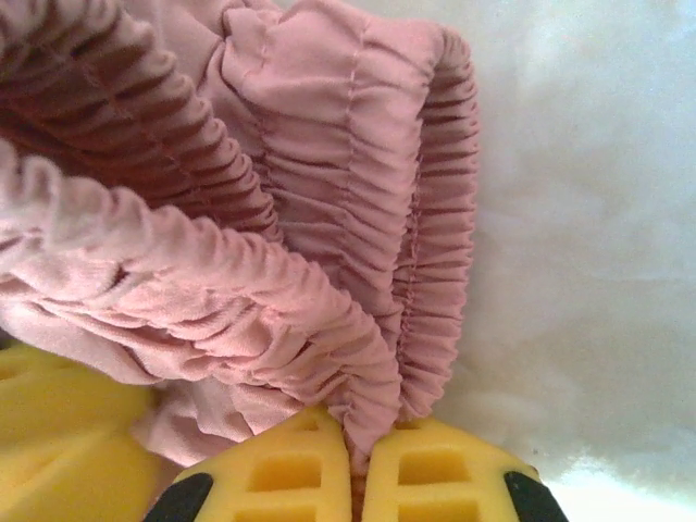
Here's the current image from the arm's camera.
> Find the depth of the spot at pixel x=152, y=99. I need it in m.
approx. 0.07 metres
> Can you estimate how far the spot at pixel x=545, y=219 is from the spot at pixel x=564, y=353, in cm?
approx. 3 centimetres
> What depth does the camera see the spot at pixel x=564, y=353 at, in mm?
approx. 94 millimetres
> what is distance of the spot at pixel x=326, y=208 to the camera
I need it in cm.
approx. 8 centimetres
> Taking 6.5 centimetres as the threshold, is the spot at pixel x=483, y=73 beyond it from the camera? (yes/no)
yes
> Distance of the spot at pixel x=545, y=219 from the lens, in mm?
approx. 89 millimetres
